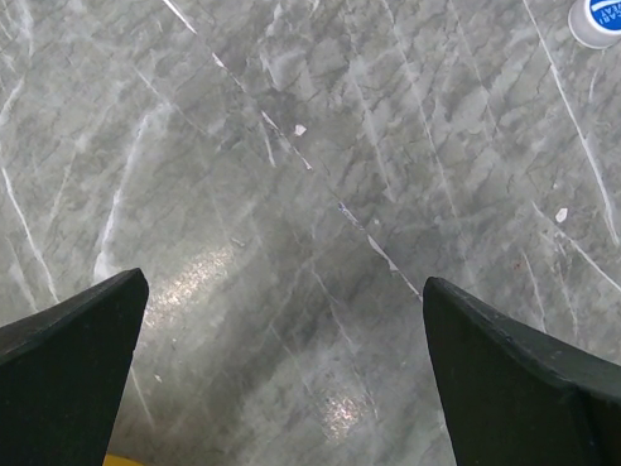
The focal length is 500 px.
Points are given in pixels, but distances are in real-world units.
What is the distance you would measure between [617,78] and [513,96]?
0.192 ft

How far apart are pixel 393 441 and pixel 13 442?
0.648 ft

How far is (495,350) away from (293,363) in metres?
0.16

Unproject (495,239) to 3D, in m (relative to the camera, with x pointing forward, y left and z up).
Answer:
(0.254, -0.095, -0.003)

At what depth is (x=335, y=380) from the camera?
24.5cm

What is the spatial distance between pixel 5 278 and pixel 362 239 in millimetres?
180

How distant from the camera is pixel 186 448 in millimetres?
240

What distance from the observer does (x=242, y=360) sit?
0.24 meters

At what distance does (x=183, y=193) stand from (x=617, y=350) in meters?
0.23

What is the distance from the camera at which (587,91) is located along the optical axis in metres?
0.26

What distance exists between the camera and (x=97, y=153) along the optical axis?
0.25 metres

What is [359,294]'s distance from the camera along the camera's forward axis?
24.9 centimetres

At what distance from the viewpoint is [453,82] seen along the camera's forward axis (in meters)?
0.26

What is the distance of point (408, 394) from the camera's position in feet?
0.81

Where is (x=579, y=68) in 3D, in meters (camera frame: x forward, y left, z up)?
(0.263, -0.144, 0.088)

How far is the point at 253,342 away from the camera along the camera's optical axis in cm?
24.5

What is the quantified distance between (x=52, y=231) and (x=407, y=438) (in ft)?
0.67

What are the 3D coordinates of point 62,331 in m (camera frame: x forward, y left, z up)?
(0.098, 0.050, -0.020)
